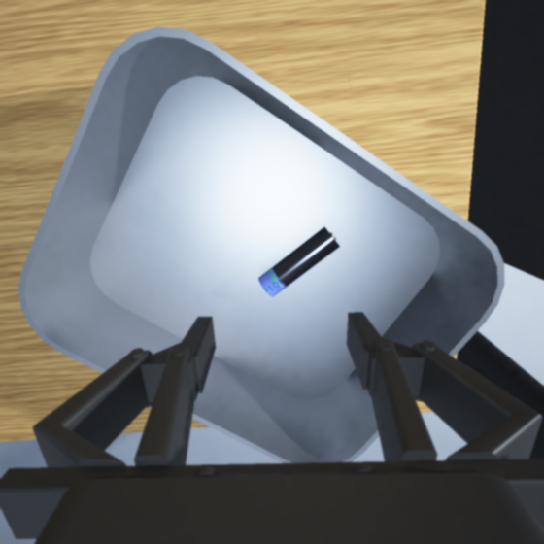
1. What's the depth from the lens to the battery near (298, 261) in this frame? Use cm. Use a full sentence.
The distance from the camera to the battery near (298, 261) is 26 cm.
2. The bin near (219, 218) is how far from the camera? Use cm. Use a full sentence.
The bin near (219, 218) sits 27 cm from the camera.
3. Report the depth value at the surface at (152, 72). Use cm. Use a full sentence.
The surface at (152, 72) has a depth from the camera of 20 cm.
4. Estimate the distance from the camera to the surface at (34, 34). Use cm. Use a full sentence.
Seen from the camera, the surface at (34, 34) lies at a depth of 23 cm.
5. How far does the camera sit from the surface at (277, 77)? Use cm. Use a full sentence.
The surface at (277, 77) lies at roughly 24 cm from the camera.
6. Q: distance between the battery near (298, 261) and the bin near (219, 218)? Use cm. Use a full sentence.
As the crow flies, the battery near (298, 261) to the bin near (219, 218) is 8 cm.
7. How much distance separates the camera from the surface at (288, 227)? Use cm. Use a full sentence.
In this image, the depth of the surface at (288, 227) is roughly 27 cm.
